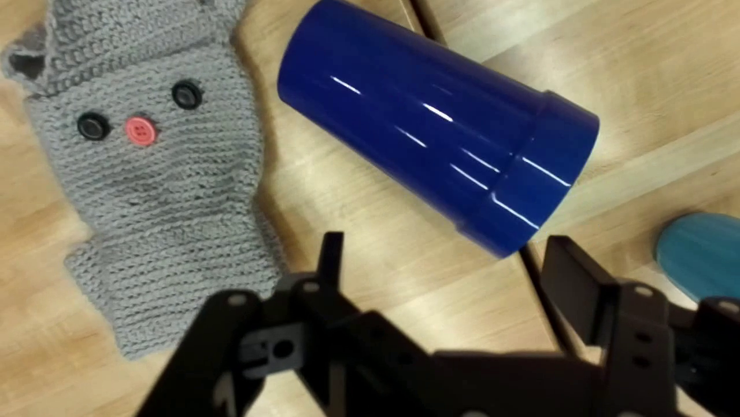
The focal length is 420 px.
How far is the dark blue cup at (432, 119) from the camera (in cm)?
19.4
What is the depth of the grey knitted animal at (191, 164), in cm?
27.9
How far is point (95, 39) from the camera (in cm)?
25.8
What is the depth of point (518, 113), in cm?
18.3
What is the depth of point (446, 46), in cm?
27.2
